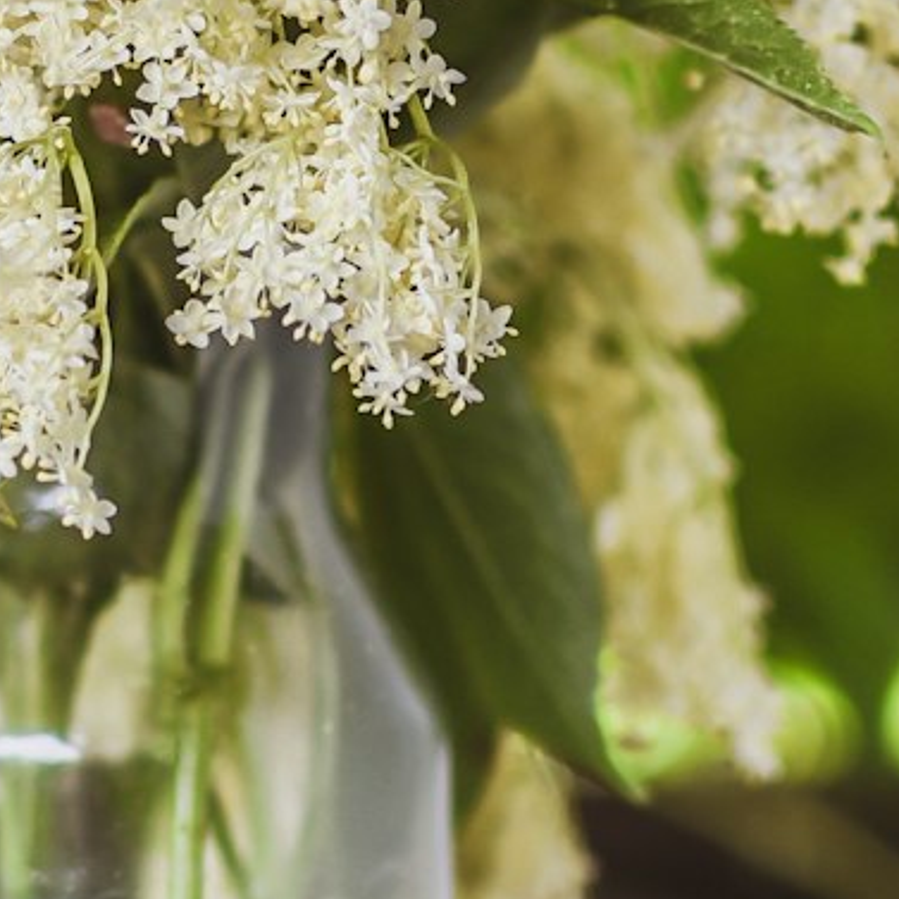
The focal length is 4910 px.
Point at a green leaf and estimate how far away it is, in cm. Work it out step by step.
Location: (487, 568)
Edge pixels: (437, 401), (575, 769)
Apparent span = sqrt((575 - 437)**2 + (769 - 401)**2) = 393 px
True span ~ 5.1 cm
Depth = focal length * true span / apparent span = 4910 * 5.1 / 393 = 63.7 cm
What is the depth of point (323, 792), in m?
0.624
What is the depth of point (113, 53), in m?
0.552
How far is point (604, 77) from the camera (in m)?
0.663
